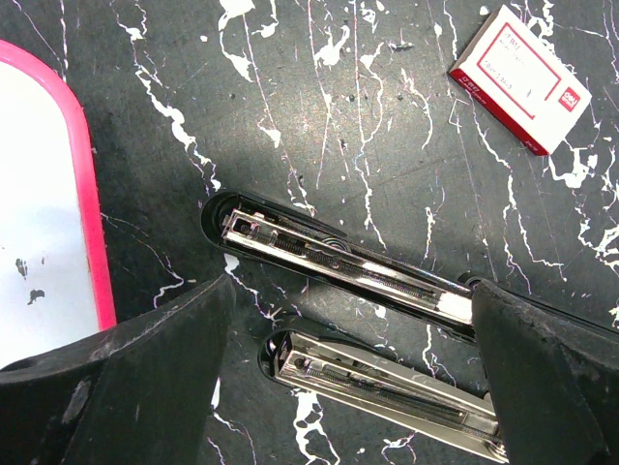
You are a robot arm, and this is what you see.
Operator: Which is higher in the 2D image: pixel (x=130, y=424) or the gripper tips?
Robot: the gripper tips
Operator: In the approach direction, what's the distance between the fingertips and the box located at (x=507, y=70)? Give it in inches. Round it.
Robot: 4 inches
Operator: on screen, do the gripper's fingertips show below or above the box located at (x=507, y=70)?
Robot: below
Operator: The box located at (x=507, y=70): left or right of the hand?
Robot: right
